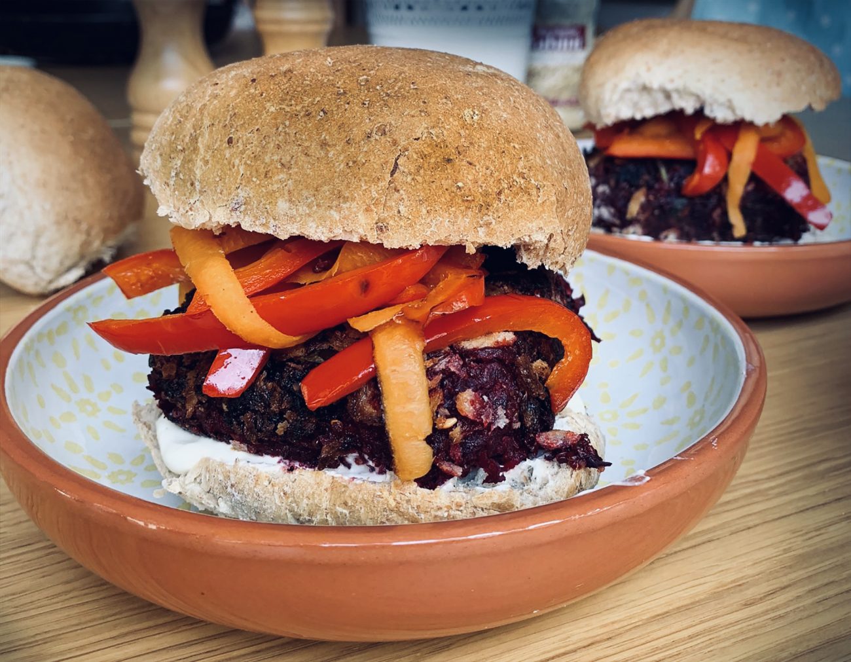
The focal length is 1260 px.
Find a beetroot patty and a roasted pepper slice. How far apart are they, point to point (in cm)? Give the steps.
Beetroot patty: pixel (352, 425), depth ≈ 28.7 cm
Roasted pepper slice: pixel (275, 310), depth ≈ 28.1 cm
Gap in the image plane ≈ 3.1 cm
Depth gap = 28.7 - 28.1 = 0.6 cm
Straight-line distance = √(gap in the image plane² + depth gap²) = √(3.1² + 0.6²) = 3.2 cm
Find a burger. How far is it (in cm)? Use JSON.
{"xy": [363, 293], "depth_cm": 27.7}
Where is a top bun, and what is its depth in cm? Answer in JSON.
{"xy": [373, 155], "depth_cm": 27.2}
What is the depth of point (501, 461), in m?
0.289
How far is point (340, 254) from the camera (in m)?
0.283
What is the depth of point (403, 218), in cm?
27.1
